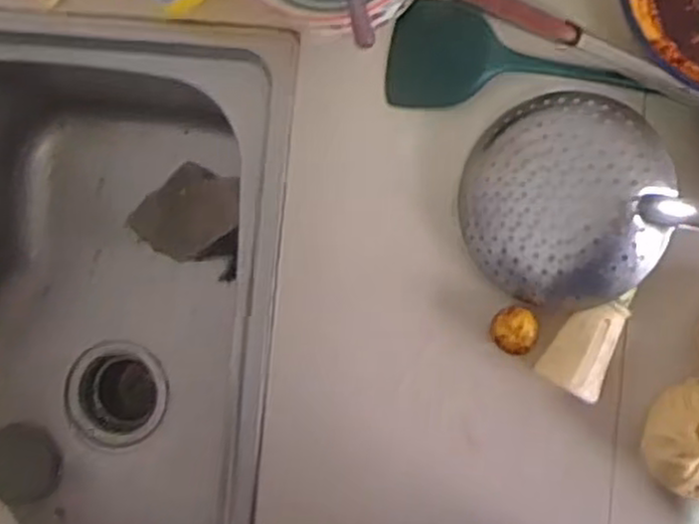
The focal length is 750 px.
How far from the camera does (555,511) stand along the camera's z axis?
0.573 meters

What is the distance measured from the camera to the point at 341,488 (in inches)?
23.98

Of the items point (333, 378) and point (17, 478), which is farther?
point (17, 478)

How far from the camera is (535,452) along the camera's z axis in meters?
0.574

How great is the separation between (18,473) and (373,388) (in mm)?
468

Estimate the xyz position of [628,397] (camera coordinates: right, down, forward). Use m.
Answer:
(0.215, 0.104, 0.553)

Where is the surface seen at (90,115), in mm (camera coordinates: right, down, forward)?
(-266, -154, 814)

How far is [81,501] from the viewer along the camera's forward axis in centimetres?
88.1

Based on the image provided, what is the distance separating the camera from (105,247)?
842 millimetres

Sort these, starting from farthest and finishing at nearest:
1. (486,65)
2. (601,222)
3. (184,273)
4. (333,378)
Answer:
1. (184,273)
2. (333,378)
3. (486,65)
4. (601,222)

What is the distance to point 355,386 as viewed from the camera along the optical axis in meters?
0.606

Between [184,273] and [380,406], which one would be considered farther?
[184,273]

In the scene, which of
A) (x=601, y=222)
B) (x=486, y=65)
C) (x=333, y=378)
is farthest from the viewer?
(x=333, y=378)

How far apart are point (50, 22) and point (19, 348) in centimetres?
37.7

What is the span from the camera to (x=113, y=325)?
853mm

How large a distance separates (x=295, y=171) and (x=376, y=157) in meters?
0.067

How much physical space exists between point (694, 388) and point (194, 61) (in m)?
0.473

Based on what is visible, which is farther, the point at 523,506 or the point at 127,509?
the point at 127,509

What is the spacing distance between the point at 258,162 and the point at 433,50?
0.172 meters

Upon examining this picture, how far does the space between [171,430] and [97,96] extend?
367 millimetres

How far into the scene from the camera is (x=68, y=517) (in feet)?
2.878

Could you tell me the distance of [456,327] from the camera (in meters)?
0.586

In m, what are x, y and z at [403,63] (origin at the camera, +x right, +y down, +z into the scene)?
(0.044, -0.157, 0.581)
